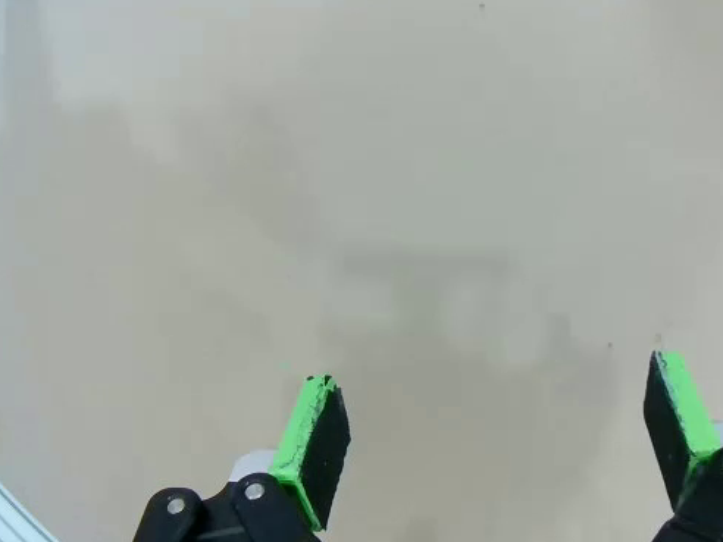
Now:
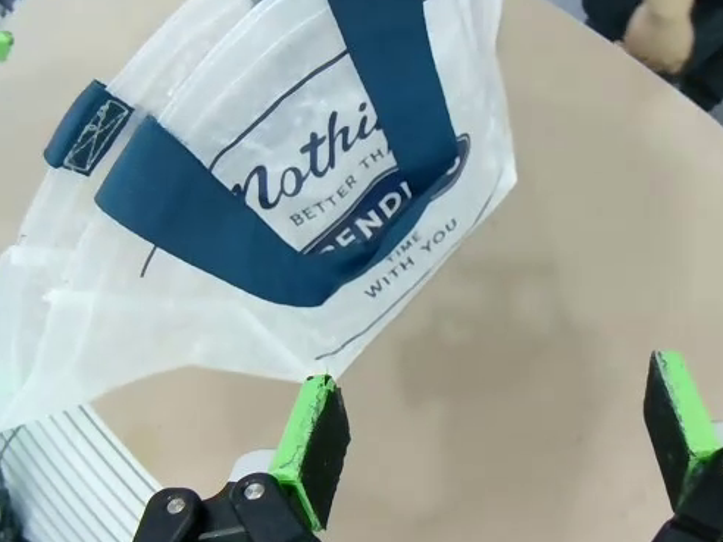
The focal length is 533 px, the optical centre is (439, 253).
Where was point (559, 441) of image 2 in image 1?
[634, 341]
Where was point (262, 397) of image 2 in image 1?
[128, 316]
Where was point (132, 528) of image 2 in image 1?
out of view
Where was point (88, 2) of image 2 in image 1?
out of view
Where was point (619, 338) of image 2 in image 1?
[699, 171]
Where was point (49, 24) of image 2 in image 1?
out of view
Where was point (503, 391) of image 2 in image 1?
[537, 262]
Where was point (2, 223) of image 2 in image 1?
out of view
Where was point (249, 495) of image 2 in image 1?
on the gripper
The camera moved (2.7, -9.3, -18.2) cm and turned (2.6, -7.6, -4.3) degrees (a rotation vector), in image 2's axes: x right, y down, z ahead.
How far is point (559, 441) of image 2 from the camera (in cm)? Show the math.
Same point in image 1: (634, 341)
Lens distortion: too large to triangulate
Depth ≈ 42.1 cm
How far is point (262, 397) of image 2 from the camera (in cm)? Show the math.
Same point in image 1: (128, 316)
Lens distortion: too large to triangulate
Depth ≈ 43.8 cm
